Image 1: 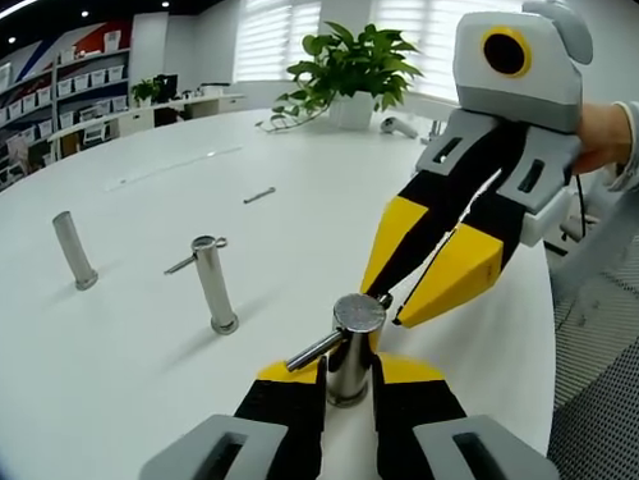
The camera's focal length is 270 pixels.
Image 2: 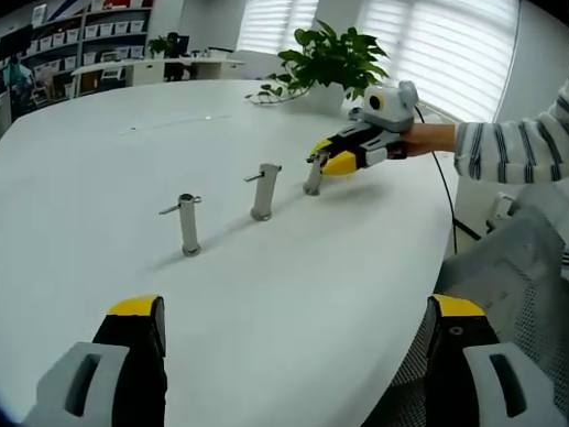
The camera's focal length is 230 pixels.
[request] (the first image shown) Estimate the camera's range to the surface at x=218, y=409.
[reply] Roughly 11.4 cm.
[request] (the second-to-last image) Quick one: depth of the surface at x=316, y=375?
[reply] Approximately 9.1 cm.
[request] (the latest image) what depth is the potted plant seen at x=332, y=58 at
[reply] Roughly 62.6 cm from the viewpoint.
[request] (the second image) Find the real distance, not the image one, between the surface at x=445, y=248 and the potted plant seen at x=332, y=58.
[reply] ~65.4 cm
